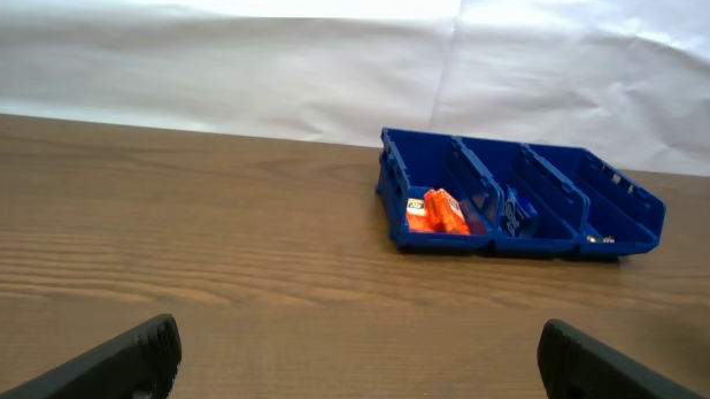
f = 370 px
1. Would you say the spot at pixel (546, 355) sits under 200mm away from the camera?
yes
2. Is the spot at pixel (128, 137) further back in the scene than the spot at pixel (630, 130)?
no
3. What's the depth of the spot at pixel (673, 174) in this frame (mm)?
Looks like 717mm.
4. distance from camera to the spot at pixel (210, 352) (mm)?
Depth: 268mm.
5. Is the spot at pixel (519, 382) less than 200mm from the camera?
no
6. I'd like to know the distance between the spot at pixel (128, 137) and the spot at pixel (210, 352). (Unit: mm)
That's roughly 406mm.
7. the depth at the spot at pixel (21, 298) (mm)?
The camera is 283mm from the spot at pixel (21, 298).
